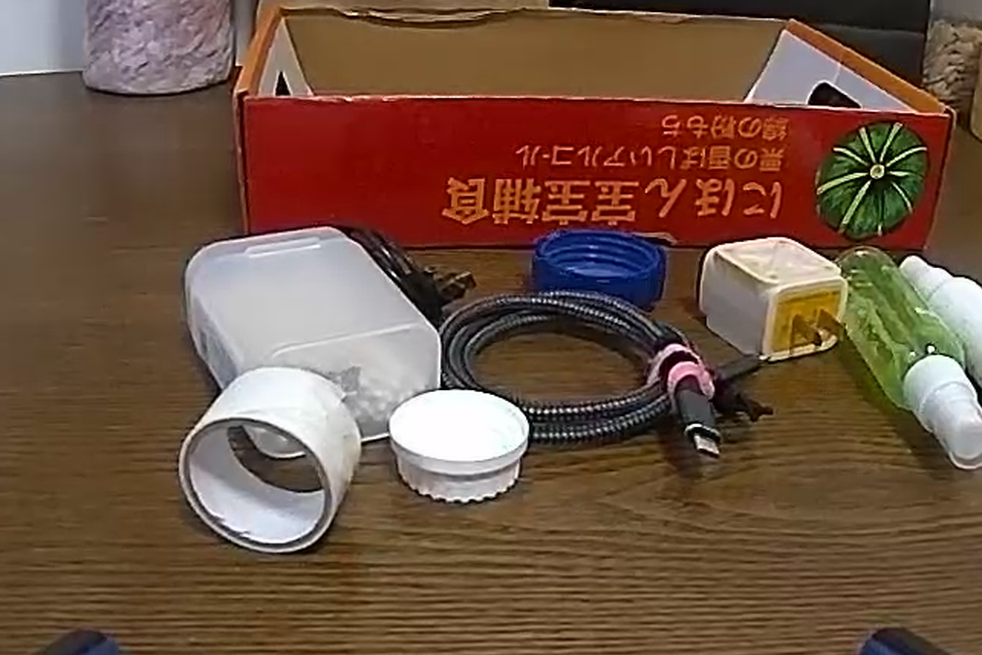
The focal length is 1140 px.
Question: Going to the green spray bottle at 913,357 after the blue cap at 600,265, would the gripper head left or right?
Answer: right

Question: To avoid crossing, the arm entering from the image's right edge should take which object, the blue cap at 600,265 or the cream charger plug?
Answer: the cream charger plug

